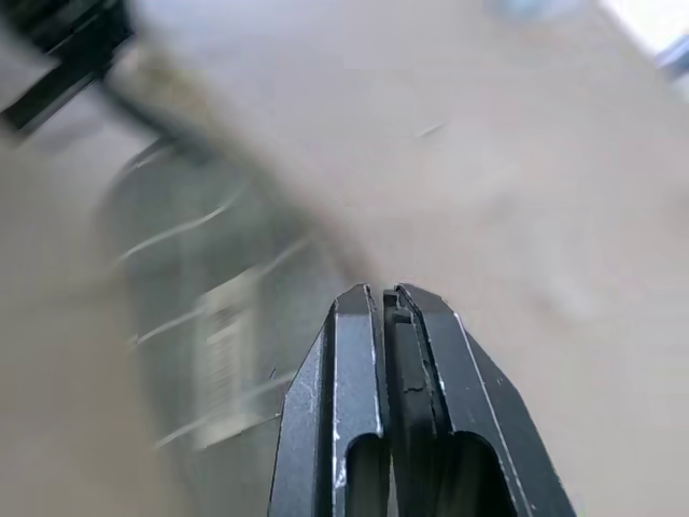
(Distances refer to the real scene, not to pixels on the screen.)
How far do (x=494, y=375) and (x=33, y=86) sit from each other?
224mm

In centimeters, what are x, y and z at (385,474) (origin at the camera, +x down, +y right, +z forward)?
(3.2, 0.7, 6.2)

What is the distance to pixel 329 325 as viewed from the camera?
0.08 m

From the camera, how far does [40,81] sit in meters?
0.19

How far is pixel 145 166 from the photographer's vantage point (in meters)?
0.23

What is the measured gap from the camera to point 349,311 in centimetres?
7.8

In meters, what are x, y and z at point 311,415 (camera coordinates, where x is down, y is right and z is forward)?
(0.023, -0.004, 0.062)

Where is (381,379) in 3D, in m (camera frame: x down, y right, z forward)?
(0.019, 0.007, 0.066)

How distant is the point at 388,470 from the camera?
62mm

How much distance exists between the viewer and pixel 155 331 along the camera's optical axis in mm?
205

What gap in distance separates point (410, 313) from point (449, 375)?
0.02 metres

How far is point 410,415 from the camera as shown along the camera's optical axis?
0.206 feet

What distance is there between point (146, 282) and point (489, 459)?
7.73 inches

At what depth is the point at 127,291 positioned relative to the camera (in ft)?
0.69

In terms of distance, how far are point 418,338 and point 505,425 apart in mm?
20

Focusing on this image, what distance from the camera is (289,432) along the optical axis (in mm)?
61

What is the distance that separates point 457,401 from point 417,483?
0.01 meters
